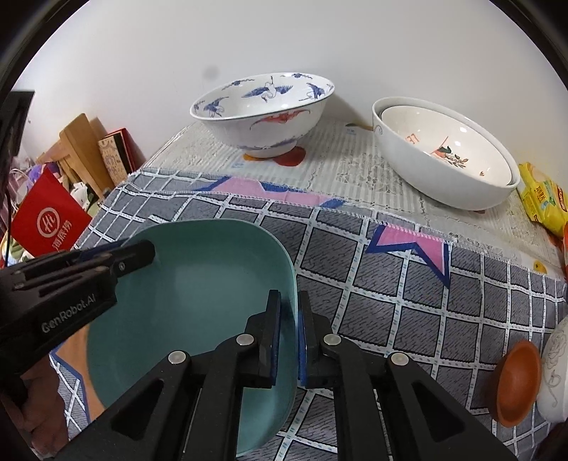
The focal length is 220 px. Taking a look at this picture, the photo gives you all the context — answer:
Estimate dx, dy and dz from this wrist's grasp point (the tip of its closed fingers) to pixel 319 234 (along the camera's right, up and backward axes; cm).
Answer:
(2.3, 4.2, -4.0)

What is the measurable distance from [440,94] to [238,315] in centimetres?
37.4

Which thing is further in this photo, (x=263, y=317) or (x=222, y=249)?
(x=222, y=249)

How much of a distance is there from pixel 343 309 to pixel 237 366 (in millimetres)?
101

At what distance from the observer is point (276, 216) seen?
0.179 metres

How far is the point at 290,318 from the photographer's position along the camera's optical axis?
0.101 metres

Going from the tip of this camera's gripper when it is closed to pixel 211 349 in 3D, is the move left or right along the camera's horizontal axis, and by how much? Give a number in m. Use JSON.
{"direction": "left", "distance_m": 0.049}

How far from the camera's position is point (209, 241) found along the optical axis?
0.457ft

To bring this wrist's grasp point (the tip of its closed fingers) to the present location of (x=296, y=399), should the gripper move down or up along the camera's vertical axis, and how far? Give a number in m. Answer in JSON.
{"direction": "down", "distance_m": 0.061}

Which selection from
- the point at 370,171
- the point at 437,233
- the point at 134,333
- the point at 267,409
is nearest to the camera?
the point at 267,409

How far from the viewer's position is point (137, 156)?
52.3 cm

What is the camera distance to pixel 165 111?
1.240ft

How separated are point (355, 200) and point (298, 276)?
99 mm

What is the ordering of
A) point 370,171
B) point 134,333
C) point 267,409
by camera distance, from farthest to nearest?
1. point 370,171
2. point 134,333
3. point 267,409

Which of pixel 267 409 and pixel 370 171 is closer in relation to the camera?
pixel 267 409

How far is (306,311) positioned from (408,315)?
0.094 meters

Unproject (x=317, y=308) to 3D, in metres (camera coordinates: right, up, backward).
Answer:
(0.021, -0.047, -0.148)

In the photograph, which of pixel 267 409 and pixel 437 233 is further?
pixel 437 233

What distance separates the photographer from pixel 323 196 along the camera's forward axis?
0.644ft

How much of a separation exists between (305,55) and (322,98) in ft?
0.478

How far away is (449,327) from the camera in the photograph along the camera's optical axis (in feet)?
0.408

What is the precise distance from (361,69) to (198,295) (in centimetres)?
34.3

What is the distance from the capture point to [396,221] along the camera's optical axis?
17.1 cm

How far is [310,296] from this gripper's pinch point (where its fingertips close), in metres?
0.027

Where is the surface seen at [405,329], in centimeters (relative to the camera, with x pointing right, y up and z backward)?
(8.3, -6.3, -13.1)

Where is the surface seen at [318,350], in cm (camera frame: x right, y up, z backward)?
(1.1, -3.8, -7.0)

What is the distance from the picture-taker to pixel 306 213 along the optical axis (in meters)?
0.177
